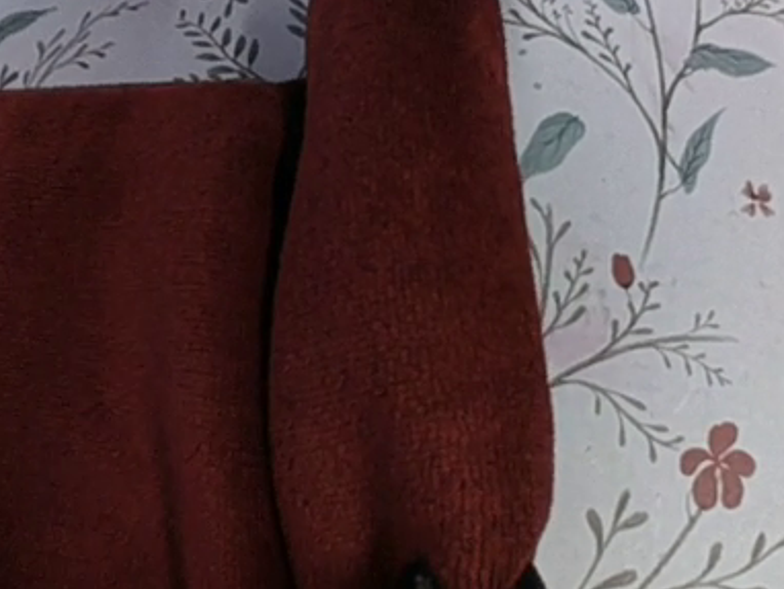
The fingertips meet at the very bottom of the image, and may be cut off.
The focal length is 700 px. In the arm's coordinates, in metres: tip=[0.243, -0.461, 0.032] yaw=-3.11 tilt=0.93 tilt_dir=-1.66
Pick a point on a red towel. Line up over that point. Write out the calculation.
Red towel: pixel (136, 468)
Where the gripper would land: (469, 587)
Offset right in the picture ~ -0.055 m
Offset up in the picture ~ 0.017 m
Picture right, in the arm's axes = (cos(yaw), sin(yaw)) = (cos(-3.11), sin(-3.11)) = (-1.000, -0.032)
Picture up, in the arm's axes = (-sin(yaw), cos(yaw)) = (0.032, -1.000)
Move = offset right * picture right + offset up * picture up = -0.055 * (-1.000, -0.032) + 0.017 * (0.032, -1.000) = (0.056, -0.015) m
New position = tip + move = (0.243, -0.461) + (0.056, -0.015) = (0.299, -0.476) m
Length of the move = sqrt(0.056**2 + (-0.015)**2) = 0.058 m
Lined up before the move (within 0.02 m)? 0.058 >= 0.02, so no
